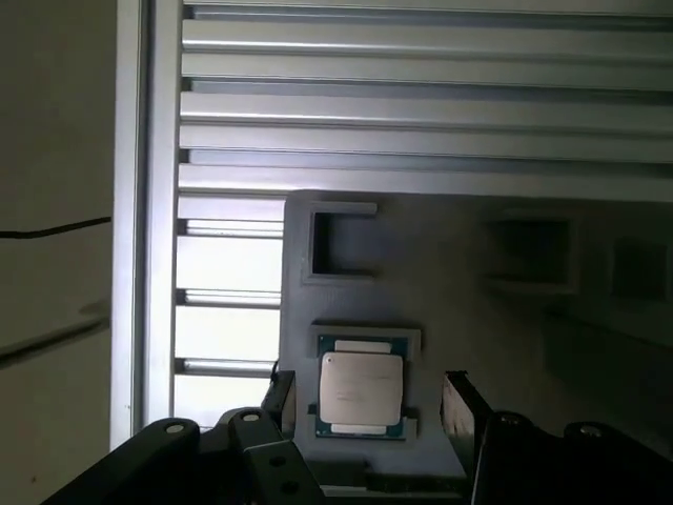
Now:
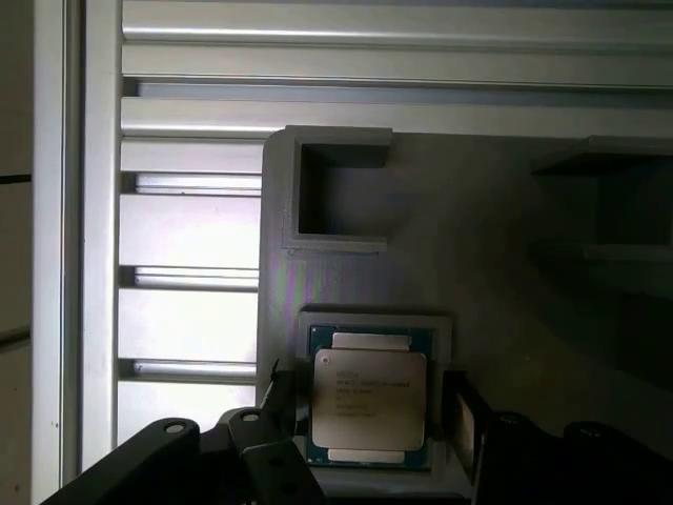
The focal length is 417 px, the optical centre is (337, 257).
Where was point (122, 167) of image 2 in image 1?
[179, 215]
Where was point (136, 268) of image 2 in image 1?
[188, 290]
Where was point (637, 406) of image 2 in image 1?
[559, 394]
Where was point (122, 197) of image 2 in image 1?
[179, 238]
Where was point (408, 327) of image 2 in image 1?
[390, 337]
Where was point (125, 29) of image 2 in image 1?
[181, 113]
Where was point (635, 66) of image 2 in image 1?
[559, 144]
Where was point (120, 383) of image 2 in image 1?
[176, 376]
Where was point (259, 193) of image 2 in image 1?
[280, 235]
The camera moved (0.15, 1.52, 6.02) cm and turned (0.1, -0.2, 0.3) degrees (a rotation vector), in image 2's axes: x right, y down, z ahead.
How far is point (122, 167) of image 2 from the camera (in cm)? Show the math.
Match in image 1: (179, 215)
Lens distortion: small
Corrected for the turn = (179, 215) rotated by (-0.1, 0.2, -0.3) degrees = (180, 217)
Disparity in x = 180 - 122 = 58 px
Pixels from centre = 180 - 337 = -157 px
Depth = (focal length * move right - pixels from centre * move ahead) / disparity = (417 * 0.15 - (-157) * 6.02) / 58 = (62.55 - (-945.14)) / 58 = 1007.69 / 58 = 17.4 cm
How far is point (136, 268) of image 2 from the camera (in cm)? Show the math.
Match in image 1: (188, 290)
Lens distortion: small
Corrected for the turn = (188, 290) rotated by (-0.1, 0.2, -0.3) degrees = (190, 291)
Disparity in x = 190 - 136 = 54 px
Pixels from centre = 190 - 337 = -147 px
Depth = (focal length * move right - pixels from centre * move ahead) / disparity = (417 * 0.15 - (-147) * 6.02) / 54 = (62.55 - (-884.94)) / 54 = 947.49 / 54 = 17.5 cm
